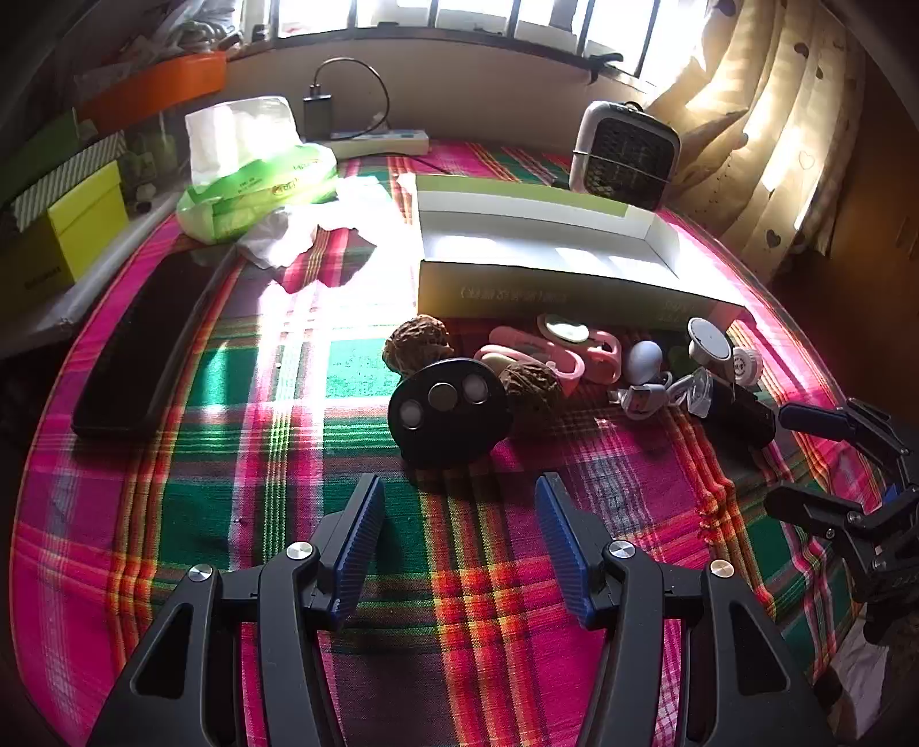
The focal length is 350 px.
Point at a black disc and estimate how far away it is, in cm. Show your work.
Position in the image: (450, 411)
Edge pixels: (393, 439), (504, 388)
Size in the image = sqrt((504 - 393)^2 + (439 - 388)^2) = 122 px
Actual size ≈ 4.7 cm
Distance = focal length * actual size / size in the image = 350 * 4.7 / 122 = 13.5 cm
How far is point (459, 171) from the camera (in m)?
0.362
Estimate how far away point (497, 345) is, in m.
0.158
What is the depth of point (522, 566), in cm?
11.6
